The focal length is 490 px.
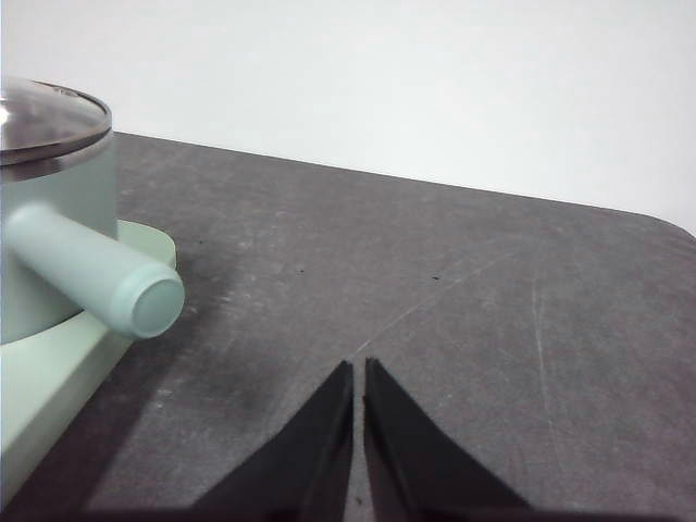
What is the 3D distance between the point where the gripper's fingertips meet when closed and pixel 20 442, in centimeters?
15.7

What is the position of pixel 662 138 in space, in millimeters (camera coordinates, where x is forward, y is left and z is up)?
(685, -426, 168)

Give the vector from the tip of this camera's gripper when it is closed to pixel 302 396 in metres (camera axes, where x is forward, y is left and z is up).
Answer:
(0.185, 0.035, -0.057)

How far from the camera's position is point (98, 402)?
0.920ft

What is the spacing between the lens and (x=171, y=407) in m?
0.285

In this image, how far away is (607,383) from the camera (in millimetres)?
367

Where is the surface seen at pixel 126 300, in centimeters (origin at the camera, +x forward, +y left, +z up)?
(17.8, 8.3, -1.5)

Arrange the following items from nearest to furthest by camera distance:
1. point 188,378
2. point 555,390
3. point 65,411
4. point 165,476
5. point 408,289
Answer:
point 65,411 < point 165,476 < point 188,378 < point 555,390 < point 408,289

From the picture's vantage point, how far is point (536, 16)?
2.054 feet

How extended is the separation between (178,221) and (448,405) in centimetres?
32.5

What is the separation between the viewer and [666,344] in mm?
428

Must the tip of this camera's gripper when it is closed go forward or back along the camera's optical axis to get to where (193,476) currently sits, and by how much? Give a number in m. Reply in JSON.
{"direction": "forward", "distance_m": 0.126}

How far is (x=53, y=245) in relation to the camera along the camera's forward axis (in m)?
0.203

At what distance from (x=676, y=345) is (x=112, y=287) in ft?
1.475

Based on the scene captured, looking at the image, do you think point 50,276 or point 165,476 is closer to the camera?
point 50,276

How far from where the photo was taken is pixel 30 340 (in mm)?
237

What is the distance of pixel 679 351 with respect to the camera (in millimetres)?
421

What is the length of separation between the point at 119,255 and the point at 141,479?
122 mm

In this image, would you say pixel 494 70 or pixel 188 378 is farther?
pixel 494 70

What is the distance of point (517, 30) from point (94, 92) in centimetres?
58.9

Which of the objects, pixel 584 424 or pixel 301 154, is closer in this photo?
pixel 584 424

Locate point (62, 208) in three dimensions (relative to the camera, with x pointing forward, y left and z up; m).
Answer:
(0.229, 0.136, 0.024)

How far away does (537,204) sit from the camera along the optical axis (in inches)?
28.14

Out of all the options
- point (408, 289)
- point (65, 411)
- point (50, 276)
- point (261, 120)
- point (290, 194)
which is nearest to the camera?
point (50, 276)

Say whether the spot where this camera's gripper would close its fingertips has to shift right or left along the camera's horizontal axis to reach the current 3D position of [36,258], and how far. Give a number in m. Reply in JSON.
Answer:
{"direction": "left", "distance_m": 0.135}

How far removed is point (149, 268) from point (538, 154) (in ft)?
2.107

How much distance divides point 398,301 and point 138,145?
468 millimetres
